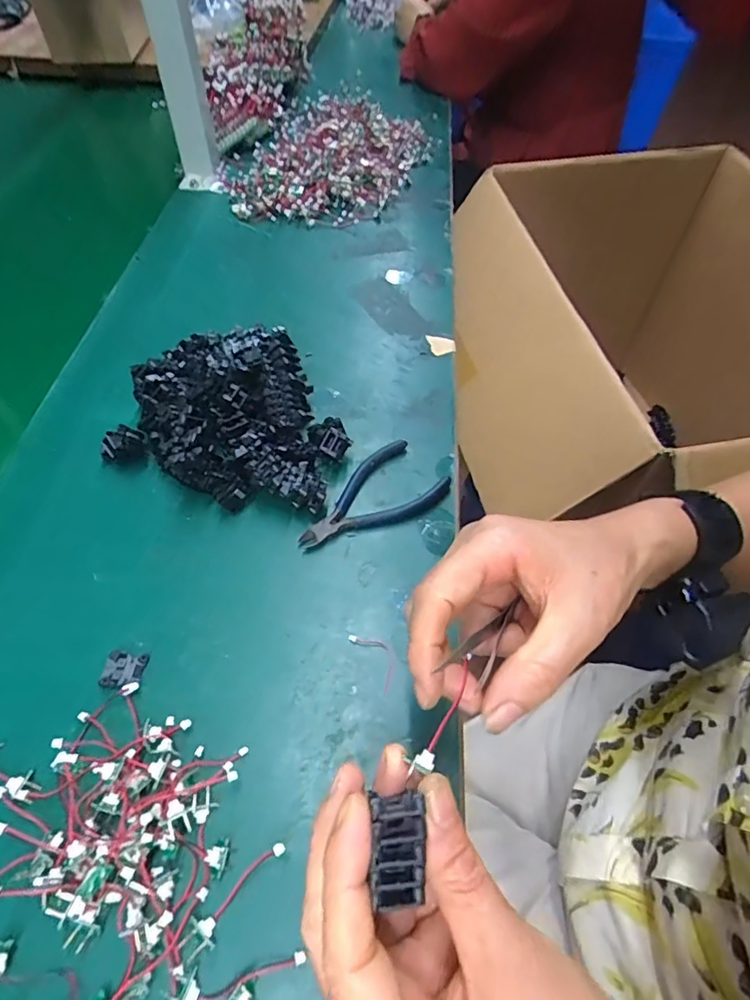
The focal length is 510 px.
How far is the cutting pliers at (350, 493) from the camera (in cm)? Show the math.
Edges: (301, 549), (407, 443)
Physical size across the view ≈ 11.1 cm
Size in pixels = √((407 − 301)² + (549 − 443)²) = 150 px
Depth = focal length × physical size / size in pixels = 510 × 11.1 / 150 = 37.7 cm
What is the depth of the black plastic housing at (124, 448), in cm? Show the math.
Edges: (101, 446), (147, 446)
Physical size across the view ≈ 3.4 cm
Size in pixels = 147 − 101 = 46 px
Depth = focal length × physical size / size in pixels = 510 × 3.4 / 46 = 37.7 cm
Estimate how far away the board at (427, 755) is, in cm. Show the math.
Edges: (468, 672), (405, 788)
Physical size across the view ≈ 5.7 cm
Size in pixels = √((468 − 405)² + (788 − 672)²) = 132 px
Depth = focal length × physical size / size in pixels = 510 × 5.7 / 132 = 22.0 cm
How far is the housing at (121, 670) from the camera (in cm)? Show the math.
Edges: (99, 685), (148, 655)
Physical size across the view ≈ 3.5 cm
Size in pixels = √((148 − 99)² + (685 − 655)²) = 57 px
Depth = focal length × physical size / size in pixels = 510 × 3.5 / 57 = 31.3 cm
